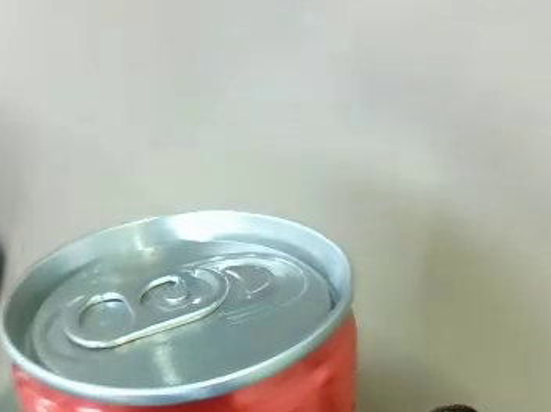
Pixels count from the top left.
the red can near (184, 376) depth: 94 mm.
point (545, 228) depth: 208 mm.
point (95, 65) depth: 260 mm.
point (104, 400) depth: 93 mm.
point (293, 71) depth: 232 mm.
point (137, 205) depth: 259 mm.
